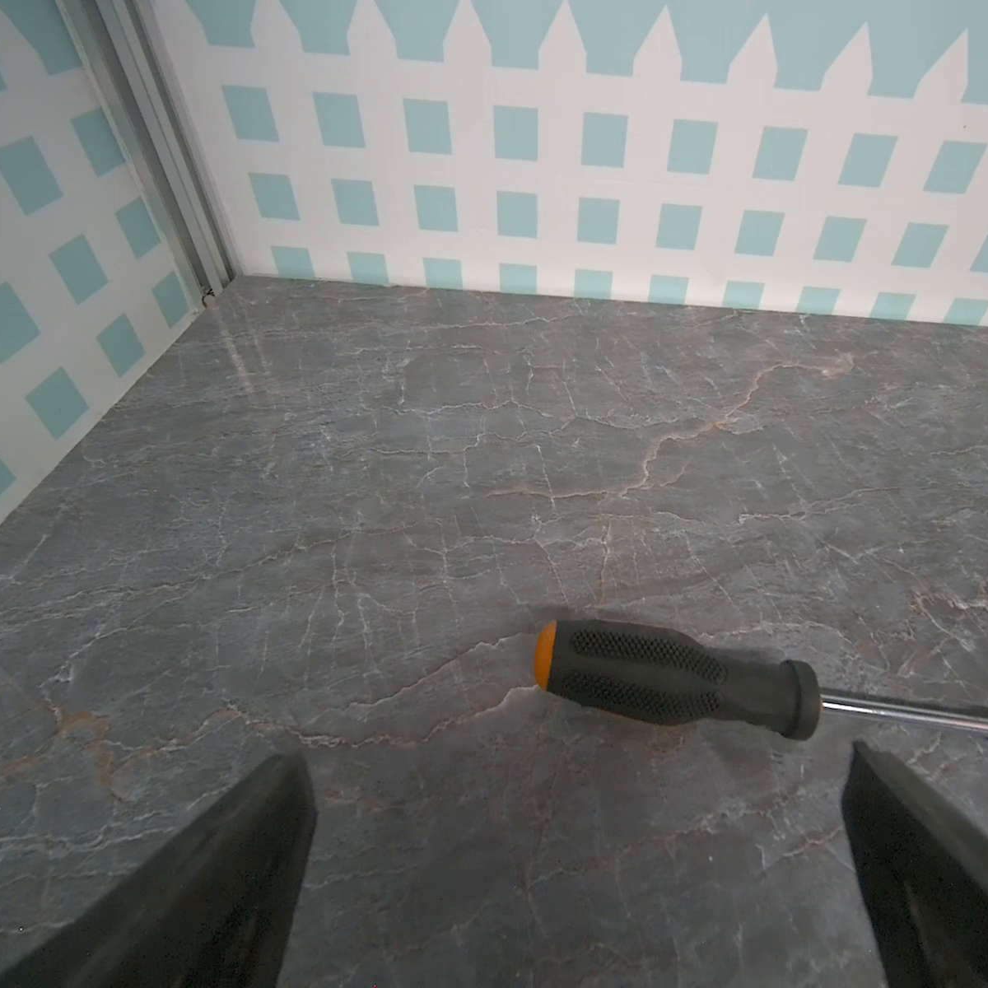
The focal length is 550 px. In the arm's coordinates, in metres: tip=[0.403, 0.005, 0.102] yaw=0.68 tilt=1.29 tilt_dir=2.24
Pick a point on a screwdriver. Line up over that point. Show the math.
Screwdriver: at (636, 670)
Spot straight below the gripper: (556, 922)
Error right in the picture: about 0.024 m
Error up in the picture: about 0.055 m
Picture right, in the arm's axes = (cos(yaw), sin(yaw)) = (cos(0.68), sin(0.68)) = (0.778, 0.629)
Picture up, in the arm's axes = (-sin(yaw), cos(yaw)) = (-0.629, 0.778)
Move = error right * picture right + error up * picture up = 0.024 * (0.778, 0.629) + 0.055 * (-0.629, 0.778) = (-0.016, 0.058) m
New position = tip + move = (0.403, 0.005) + (-0.016, 0.058) = (0.387, 0.063) m
Length of the move = sqrt((-0.016)^2 + 0.058^2) = 0.060 m
Lined up before moving (within 0.02 m)? 0.060 >= 0.02, so no
